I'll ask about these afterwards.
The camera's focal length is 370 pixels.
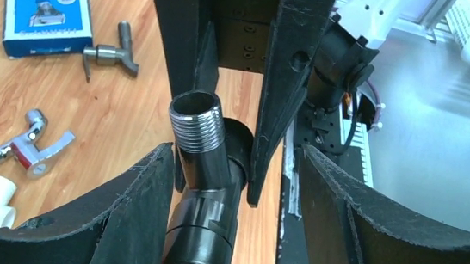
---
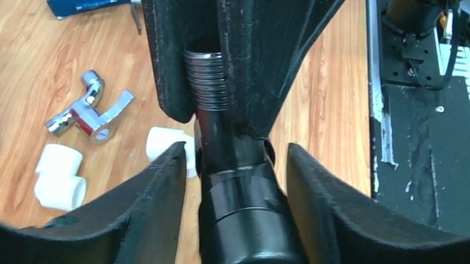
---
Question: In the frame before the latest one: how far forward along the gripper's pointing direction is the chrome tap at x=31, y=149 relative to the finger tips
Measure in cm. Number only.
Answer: 14.7

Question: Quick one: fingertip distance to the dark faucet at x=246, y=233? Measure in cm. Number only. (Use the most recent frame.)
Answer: 6.4

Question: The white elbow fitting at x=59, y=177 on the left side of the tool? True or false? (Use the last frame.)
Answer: True

